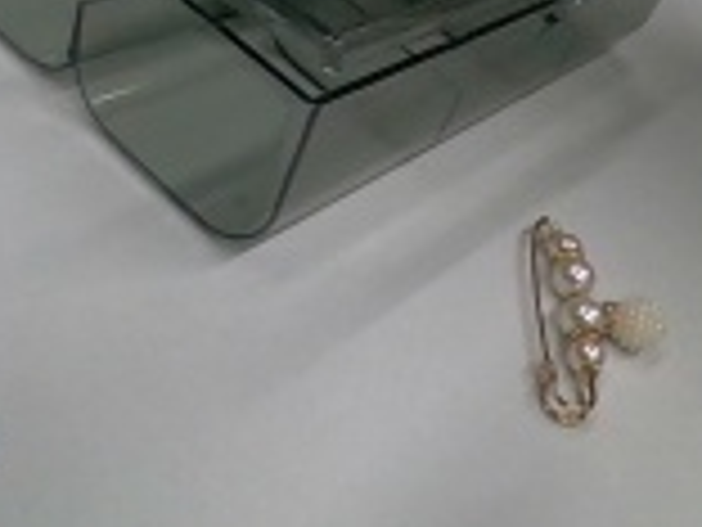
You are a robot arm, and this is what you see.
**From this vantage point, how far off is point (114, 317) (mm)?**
183 mm

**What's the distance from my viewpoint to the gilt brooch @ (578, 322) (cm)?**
21.5 cm

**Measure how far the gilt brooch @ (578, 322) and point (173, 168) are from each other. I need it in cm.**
9.4 cm

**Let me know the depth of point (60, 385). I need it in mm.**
171 mm

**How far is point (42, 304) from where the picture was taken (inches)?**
7.1 in

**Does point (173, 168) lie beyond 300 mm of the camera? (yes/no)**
No

